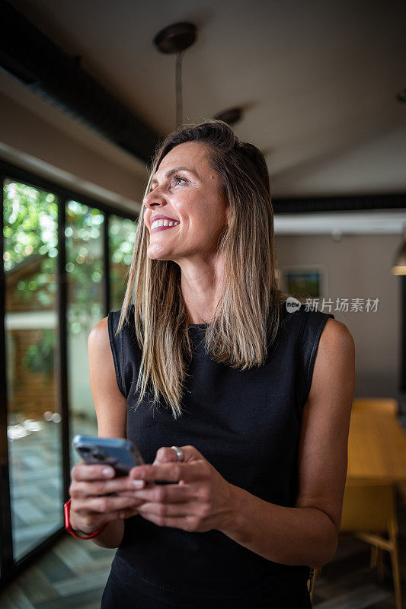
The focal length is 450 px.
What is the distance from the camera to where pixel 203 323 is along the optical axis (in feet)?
3.67

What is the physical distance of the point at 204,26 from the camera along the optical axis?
2254 mm

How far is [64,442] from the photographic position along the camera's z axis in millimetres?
3623

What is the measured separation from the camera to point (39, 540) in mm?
3342

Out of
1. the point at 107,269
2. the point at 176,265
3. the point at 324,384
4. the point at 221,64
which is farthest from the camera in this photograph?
the point at 107,269

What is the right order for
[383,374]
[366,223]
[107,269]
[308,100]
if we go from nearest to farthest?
[308,100] < [107,269] < [366,223] < [383,374]

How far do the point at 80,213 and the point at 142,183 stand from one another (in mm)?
850

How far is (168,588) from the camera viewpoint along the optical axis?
0.97m

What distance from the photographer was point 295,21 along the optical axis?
90.4 inches

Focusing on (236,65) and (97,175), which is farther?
(97,175)

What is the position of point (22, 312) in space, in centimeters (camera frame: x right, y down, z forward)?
(-128, 6, 318)

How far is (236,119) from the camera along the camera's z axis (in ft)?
11.0

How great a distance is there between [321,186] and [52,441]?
4008mm

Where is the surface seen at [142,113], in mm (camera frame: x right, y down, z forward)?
(-431, -1365, 3213)

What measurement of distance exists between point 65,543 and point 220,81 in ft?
11.8

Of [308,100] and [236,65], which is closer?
[236,65]

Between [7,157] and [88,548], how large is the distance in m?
2.92

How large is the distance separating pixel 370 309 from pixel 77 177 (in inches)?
91.6

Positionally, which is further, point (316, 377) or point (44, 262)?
point (44, 262)

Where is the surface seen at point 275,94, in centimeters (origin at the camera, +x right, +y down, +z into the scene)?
(51, -148, 318)

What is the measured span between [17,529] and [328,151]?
4166 millimetres

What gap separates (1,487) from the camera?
2.81m

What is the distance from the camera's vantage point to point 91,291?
4.21 meters
